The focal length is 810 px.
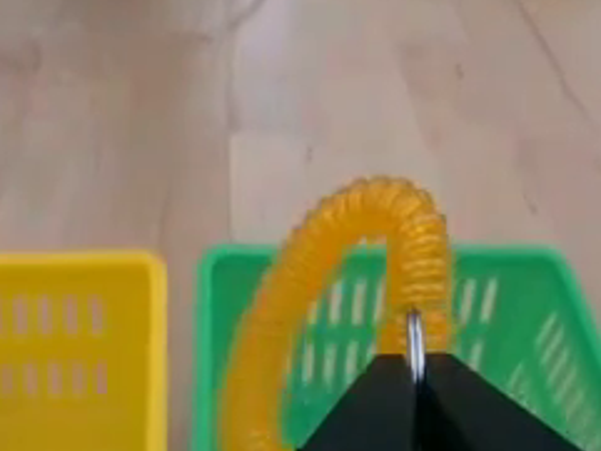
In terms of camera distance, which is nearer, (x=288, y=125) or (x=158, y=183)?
(x=158, y=183)

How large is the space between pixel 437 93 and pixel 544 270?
19.3 centimetres

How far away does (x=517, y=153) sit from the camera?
15.00 inches

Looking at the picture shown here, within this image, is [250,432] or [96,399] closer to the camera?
[250,432]

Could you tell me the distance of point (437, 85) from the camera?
421 mm

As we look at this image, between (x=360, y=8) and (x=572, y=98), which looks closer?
(x=572, y=98)

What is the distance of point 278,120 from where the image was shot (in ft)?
1.265

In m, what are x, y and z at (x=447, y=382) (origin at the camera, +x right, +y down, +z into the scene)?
(0.017, 0.018, 0.093)

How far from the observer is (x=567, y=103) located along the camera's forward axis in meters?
0.418

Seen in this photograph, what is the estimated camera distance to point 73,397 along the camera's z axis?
24.9 centimetres

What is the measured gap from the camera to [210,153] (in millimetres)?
363

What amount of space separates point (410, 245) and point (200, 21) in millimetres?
368

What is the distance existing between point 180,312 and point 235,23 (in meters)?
0.218

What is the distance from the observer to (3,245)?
1.015ft

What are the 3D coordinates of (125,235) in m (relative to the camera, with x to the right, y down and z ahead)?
(-0.068, 0.004, 0.318)

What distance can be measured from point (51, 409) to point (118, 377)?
0.025 meters

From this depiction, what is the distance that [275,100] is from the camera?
0.398 m
